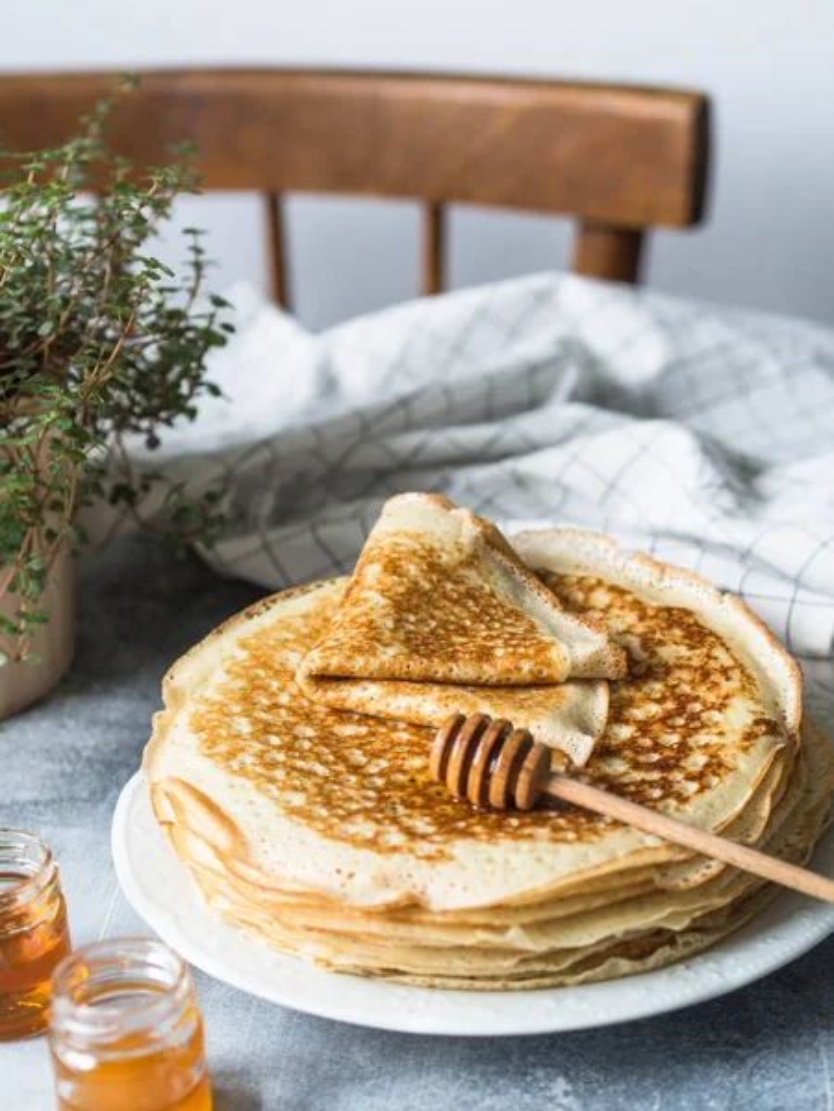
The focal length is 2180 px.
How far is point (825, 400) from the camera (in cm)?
102.8
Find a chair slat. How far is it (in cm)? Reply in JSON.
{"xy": [277, 249], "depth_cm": 130.7}
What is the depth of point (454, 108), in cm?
119.6
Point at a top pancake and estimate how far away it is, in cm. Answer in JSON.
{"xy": [379, 771], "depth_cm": 65.7}
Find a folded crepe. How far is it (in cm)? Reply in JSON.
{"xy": [460, 632], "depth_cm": 71.1}
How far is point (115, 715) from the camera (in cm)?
80.1
